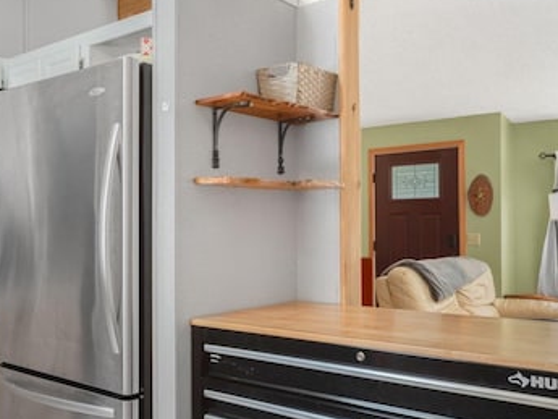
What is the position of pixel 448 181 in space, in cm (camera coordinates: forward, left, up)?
(737, -191, 30)

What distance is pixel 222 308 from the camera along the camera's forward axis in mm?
2022

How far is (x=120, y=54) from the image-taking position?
10.2 ft

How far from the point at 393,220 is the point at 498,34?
10.8ft

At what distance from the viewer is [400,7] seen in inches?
159

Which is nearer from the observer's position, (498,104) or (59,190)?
(59,190)

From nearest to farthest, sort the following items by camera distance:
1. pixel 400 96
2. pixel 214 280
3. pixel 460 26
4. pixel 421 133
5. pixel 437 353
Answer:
pixel 437 353 < pixel 214 280 < pixel 460 26 < pixel 400 96 < pixel 421 133

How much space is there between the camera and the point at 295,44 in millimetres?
2456

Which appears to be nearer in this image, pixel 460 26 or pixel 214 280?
pixel 214 280

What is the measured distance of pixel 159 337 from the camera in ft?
6.11

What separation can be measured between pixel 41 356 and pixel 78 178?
65cm

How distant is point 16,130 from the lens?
2.14 m

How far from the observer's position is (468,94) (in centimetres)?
626

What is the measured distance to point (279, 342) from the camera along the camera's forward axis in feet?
5.58

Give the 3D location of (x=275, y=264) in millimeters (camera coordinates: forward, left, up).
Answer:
(2303, 16, -208)

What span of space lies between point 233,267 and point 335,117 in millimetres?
681

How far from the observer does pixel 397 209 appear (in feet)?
25.0

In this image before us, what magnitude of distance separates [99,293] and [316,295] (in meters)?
0.86

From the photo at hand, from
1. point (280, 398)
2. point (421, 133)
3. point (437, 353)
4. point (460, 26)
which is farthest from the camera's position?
point (421, 133)

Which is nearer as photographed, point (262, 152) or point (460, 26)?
point (262, 152)

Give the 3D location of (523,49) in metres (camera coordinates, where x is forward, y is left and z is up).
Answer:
(4.94, -1.79, 1.18)

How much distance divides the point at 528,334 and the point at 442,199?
5854mm

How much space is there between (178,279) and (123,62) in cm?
68
